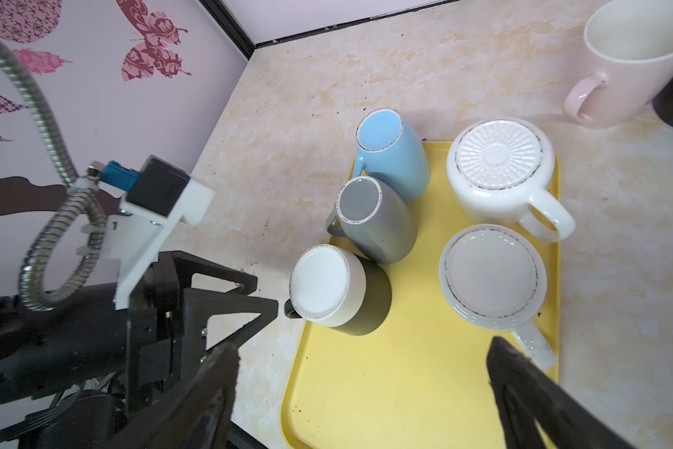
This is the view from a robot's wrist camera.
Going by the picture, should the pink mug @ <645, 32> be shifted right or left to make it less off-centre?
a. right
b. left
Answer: b.
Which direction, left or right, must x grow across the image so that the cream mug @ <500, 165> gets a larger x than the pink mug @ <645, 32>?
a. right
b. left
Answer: b.
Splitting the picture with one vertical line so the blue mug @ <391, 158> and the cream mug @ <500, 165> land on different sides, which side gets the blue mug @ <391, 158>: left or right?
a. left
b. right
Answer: a.
